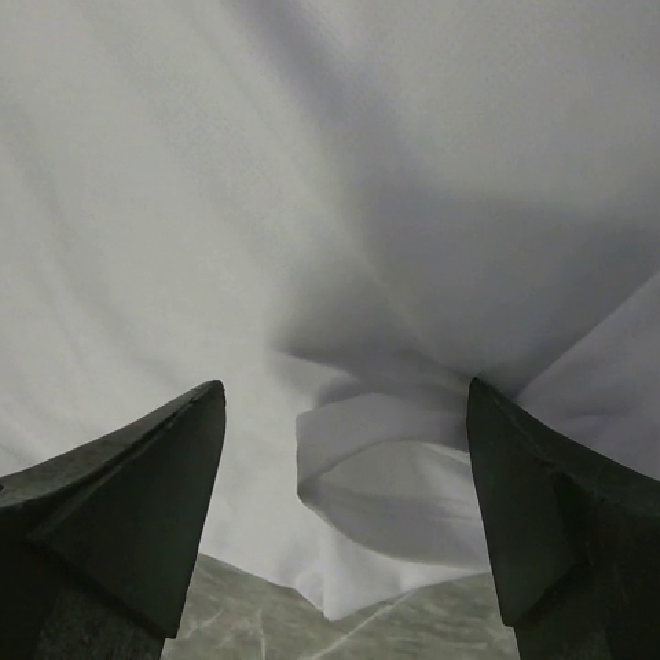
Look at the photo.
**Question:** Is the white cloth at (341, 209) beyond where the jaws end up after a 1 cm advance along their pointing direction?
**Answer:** yes

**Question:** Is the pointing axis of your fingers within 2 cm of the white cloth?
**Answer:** no

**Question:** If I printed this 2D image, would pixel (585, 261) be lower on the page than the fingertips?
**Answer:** no

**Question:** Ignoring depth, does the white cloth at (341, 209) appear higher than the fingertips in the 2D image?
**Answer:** yes

